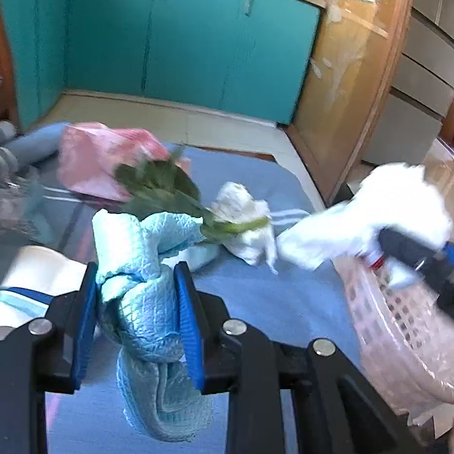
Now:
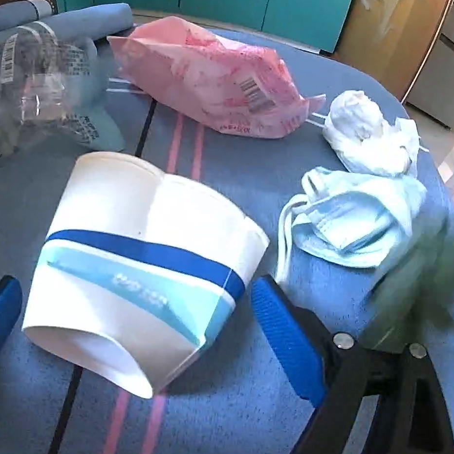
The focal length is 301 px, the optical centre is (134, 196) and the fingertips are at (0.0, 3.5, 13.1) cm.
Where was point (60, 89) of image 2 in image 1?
[14, 205]
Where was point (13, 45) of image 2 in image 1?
out of view
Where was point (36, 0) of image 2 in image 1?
[4, 123]
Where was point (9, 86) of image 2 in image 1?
out of view
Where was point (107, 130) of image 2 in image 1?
[43, 229]
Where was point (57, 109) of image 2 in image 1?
[12, 217]
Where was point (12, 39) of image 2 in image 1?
out of view
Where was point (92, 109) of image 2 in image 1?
[34, 215]
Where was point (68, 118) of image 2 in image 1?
[19, 222]
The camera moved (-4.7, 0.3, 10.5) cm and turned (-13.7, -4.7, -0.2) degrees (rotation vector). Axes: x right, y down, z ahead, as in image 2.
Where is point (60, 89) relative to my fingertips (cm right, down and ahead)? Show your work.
Same point in image 1: (14, 205)
Lens distortion: too large to triangulate
Estimated depth ~ 15.2 cm
Right of the camera ~ -4.0 cm
Down from the camera ~ -5.8 cm
From the fingertips = (right, down, depth) - fingertips = (-4.0, -5.8, 15.2) - (0.0, 3.5, 13.1) = (-4.0, -9.3, 2.1) cm
If I closed now, would that point be between the fingertips? no
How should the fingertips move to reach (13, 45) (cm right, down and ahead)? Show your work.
Same point in image 1: out of view, so can't triangulate
Estimated depth ~ 15.7 cm
Right of the camera ~ -7.5 cm
Down from the camera ~ -9.3 cm
From the fingertips = (right, down, depth) - fingertips = (-7.5, -9.3, 15.7) - (0.0, 3.5, 13.1) = (-7.5, -12.8, 2.6) cm
If I closed now, would that point be between the fingertips? no
